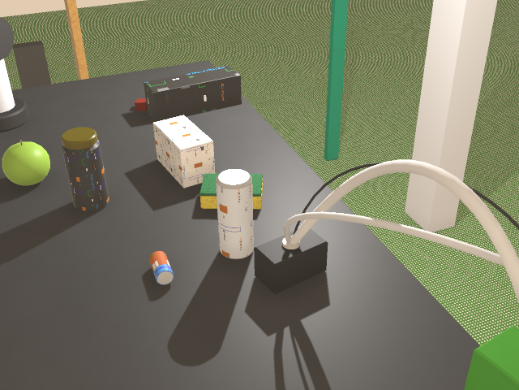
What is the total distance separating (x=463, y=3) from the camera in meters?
2.02

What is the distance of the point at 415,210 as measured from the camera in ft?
8.38

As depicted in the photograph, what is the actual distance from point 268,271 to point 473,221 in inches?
75.53

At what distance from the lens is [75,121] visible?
4.481 feet

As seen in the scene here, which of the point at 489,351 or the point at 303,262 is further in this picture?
the point at 303,262

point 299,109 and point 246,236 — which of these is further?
point 299,109

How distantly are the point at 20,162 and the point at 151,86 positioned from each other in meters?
0.36

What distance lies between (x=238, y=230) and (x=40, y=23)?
4.63m

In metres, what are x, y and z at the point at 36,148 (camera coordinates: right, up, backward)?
(-0.401, 0.084, -1.113)

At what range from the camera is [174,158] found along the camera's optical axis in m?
1.12

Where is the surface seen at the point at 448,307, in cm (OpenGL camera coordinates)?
(65.6, -38.9, -214.3)

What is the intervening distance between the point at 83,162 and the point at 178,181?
0.630 feet

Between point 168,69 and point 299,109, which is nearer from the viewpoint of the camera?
point 168,69

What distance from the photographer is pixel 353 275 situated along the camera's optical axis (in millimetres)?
911

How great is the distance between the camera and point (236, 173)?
35.51 inches

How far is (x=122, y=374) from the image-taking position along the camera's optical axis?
2.491 ft

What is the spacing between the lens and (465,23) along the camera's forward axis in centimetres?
204.9
